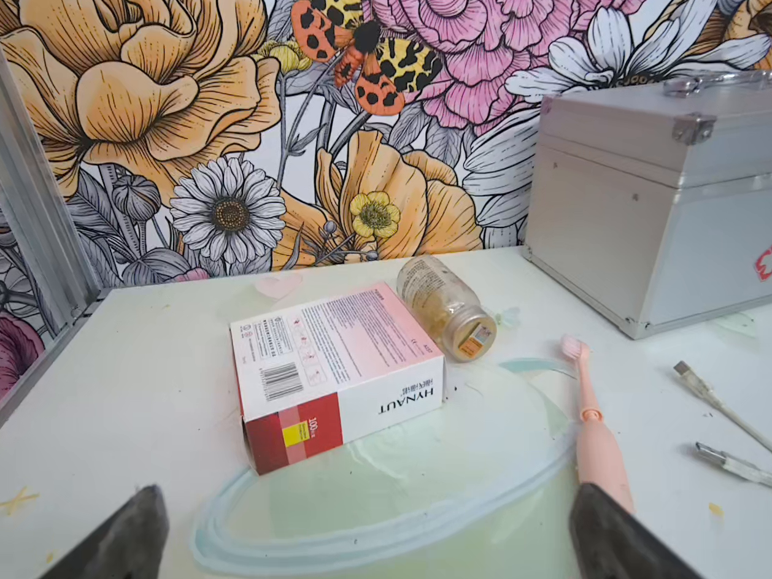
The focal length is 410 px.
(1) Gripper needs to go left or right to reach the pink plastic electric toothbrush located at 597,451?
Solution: right
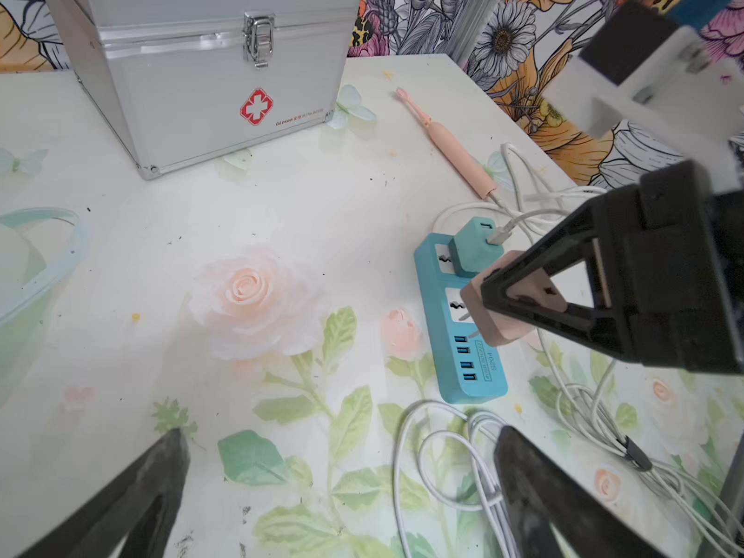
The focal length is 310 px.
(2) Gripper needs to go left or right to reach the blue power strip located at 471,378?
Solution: right
